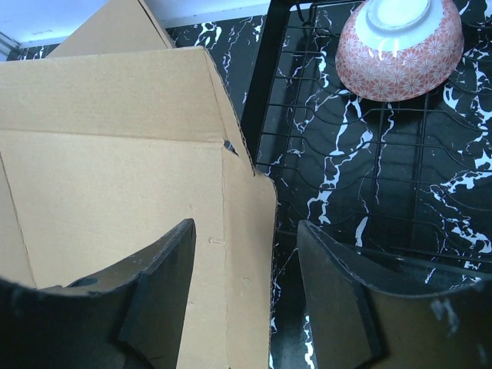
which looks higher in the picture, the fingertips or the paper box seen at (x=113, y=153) The paper box seen at (x=113, y=153) is higher in the picture.
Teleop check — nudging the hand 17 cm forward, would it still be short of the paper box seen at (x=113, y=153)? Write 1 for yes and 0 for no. 0
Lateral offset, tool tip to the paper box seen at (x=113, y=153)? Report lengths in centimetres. Something like 10.5 cm left.
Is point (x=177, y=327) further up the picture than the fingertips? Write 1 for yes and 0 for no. 0.
